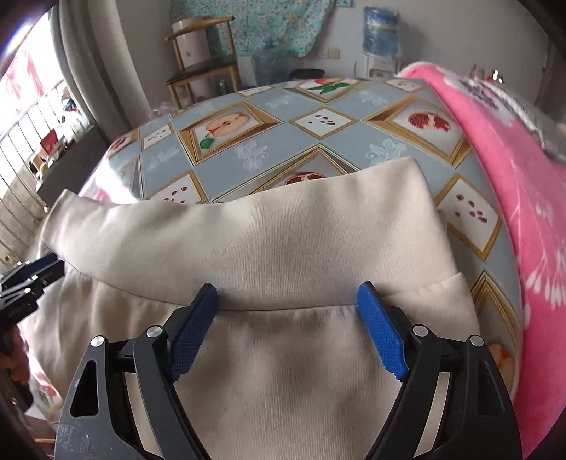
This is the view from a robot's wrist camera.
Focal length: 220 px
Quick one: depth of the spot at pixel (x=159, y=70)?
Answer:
1.034m
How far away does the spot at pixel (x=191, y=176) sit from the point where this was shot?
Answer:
0.234m
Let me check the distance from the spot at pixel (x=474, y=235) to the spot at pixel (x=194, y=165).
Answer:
0.306m
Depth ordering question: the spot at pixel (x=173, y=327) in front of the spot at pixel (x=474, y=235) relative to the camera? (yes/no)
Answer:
yes
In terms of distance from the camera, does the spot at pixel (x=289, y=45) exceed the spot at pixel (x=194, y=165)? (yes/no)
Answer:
yes
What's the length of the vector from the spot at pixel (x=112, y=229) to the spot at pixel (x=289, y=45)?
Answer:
1.735m
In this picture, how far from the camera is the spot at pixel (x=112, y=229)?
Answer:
0.140m
